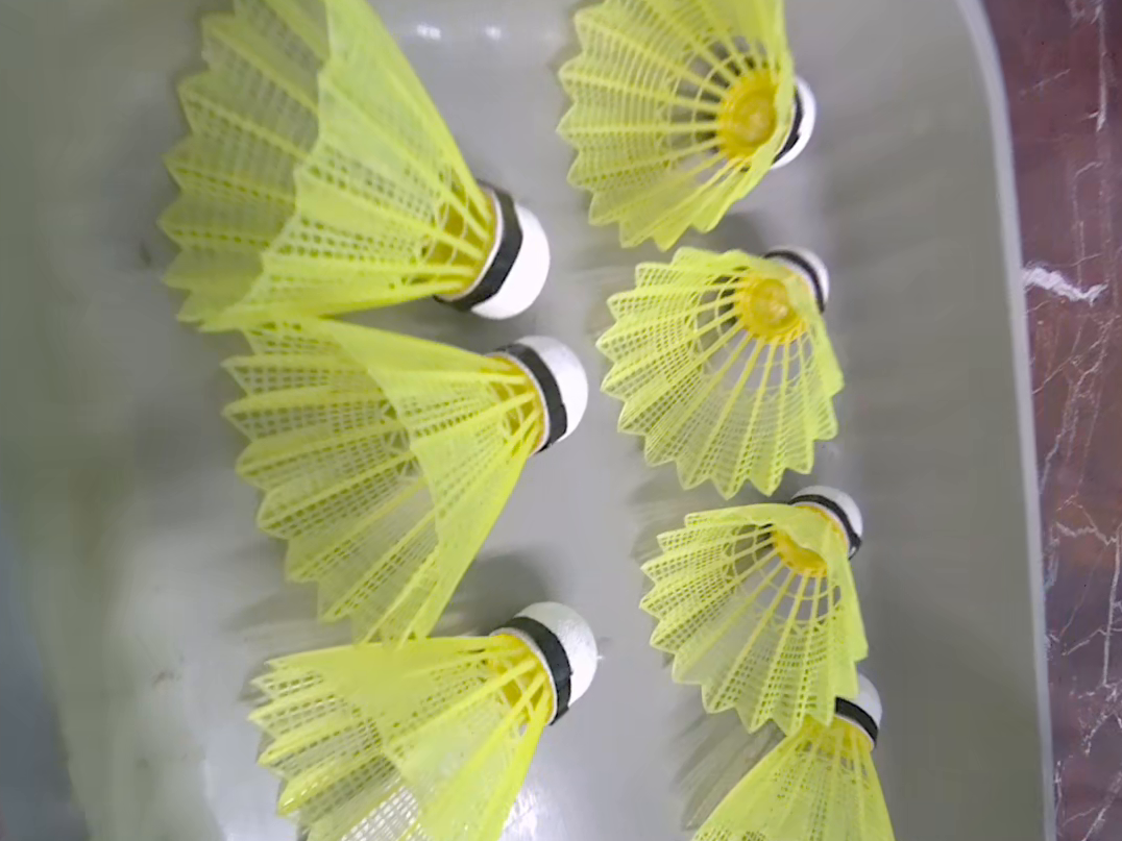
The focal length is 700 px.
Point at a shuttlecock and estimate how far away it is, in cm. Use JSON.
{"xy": [399, 757], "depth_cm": 12.3}
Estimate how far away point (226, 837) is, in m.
0.155
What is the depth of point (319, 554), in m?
0.160
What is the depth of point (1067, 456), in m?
0.365
